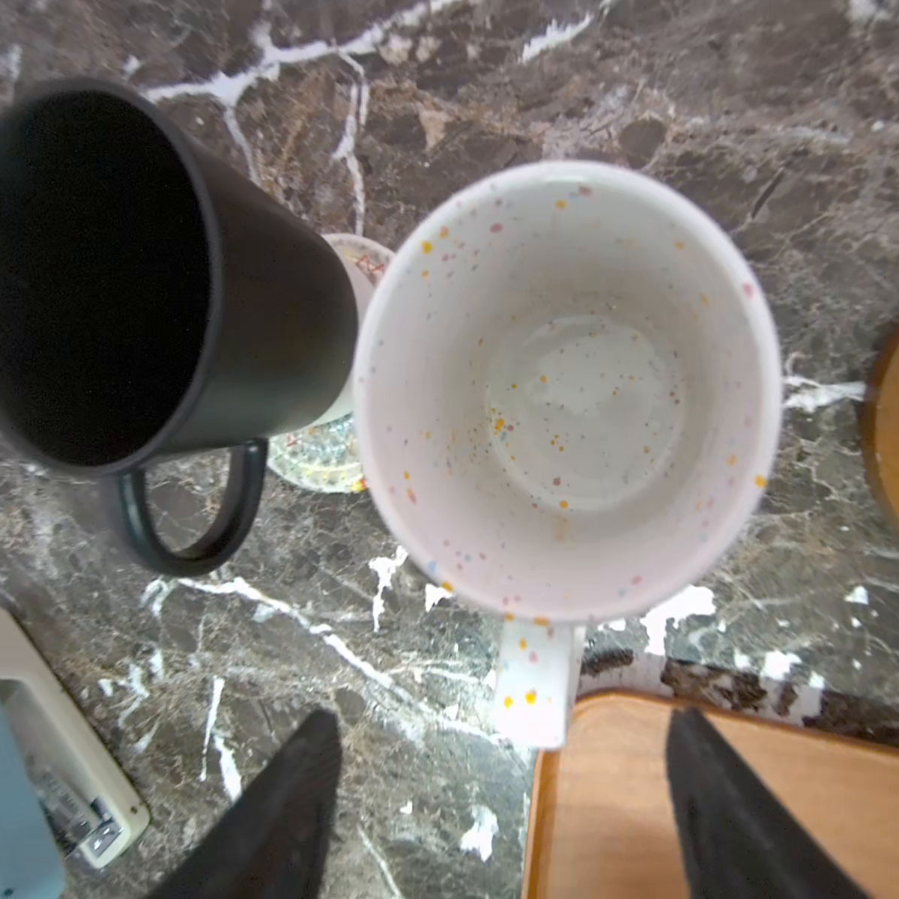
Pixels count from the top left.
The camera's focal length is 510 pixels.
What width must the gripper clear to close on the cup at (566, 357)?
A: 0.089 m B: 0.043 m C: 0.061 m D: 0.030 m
A
